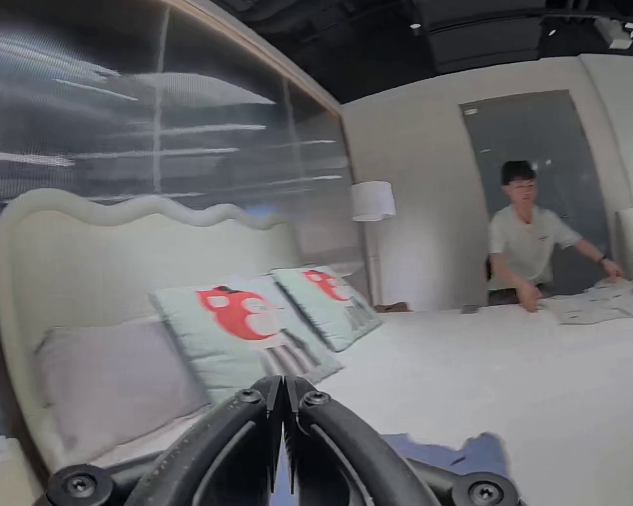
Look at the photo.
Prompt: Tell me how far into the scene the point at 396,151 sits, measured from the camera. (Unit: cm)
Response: 286.9cm

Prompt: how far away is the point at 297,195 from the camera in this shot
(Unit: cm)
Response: 194.5cm

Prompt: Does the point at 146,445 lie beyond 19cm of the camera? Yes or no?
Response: yes

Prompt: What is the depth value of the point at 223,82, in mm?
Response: 1429mm

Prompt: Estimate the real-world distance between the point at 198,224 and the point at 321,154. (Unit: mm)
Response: 1701mm

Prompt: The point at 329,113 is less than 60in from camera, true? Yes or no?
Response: no

